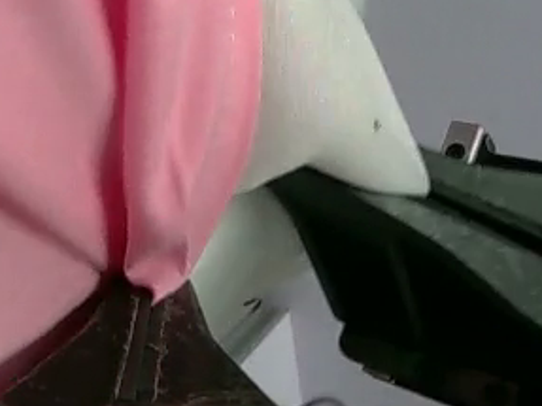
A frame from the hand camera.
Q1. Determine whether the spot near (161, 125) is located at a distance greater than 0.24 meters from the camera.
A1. No

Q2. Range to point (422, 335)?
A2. ~0.196 meters

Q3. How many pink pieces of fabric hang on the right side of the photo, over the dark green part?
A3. None

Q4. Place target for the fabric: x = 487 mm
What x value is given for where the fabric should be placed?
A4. 487 mm

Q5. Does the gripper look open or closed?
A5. It's hard to tell from this view

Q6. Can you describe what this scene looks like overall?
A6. Smooth pink fabric fills the left side, next to some pale, whitish material. Dark gripper parts reach in from the bottom and the right, with a small metal fitting near the right edge. The background is a plain grey.

